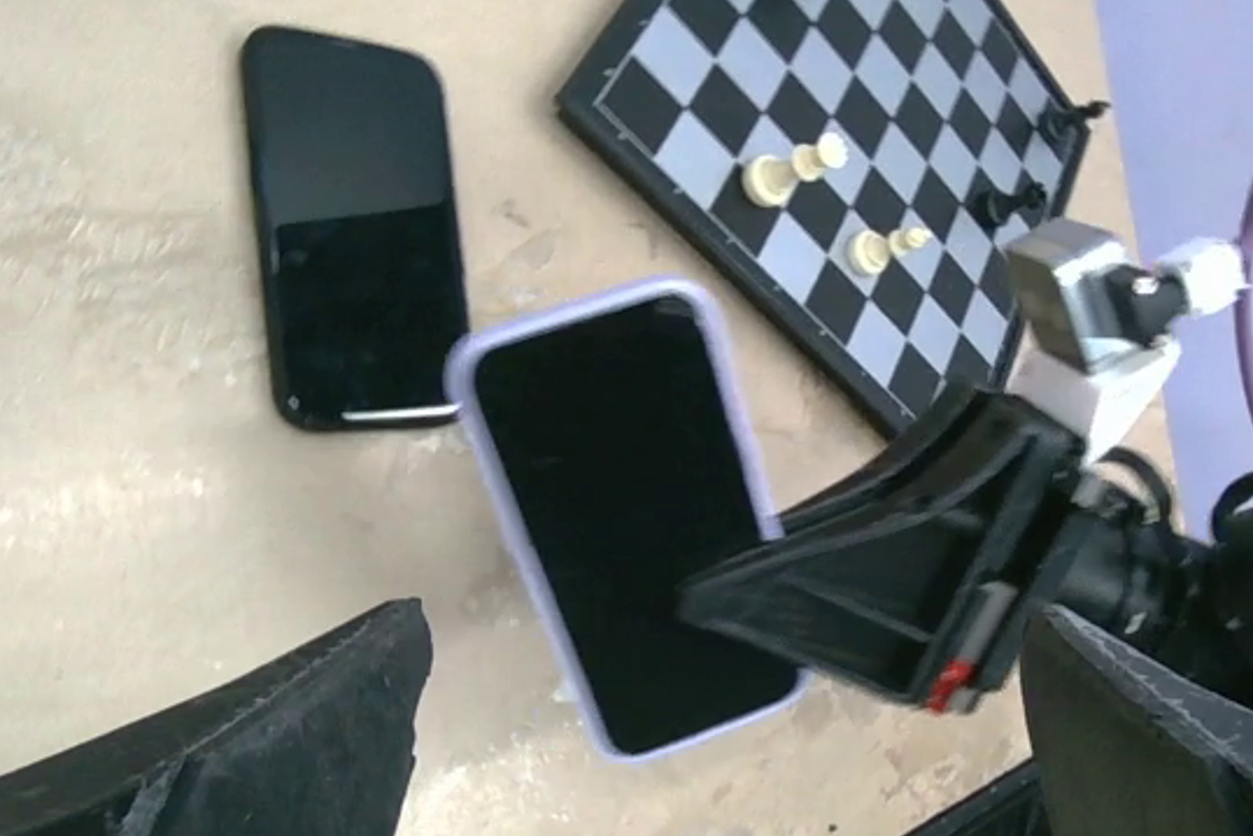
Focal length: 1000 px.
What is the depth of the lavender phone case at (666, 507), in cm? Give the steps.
Real span ≈ 7.5 cm
Opposite edges: (518, 563), (760, 473)
Apparent span = sqrt((760 - 518)^2 + (563 - 473)^2) = 258 px
Depth = focal length * real span / apparent span = 1000 * 7.5 / 258 = 29.1 cm
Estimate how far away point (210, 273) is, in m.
0.351
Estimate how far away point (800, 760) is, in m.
0.510
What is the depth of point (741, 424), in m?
0.295
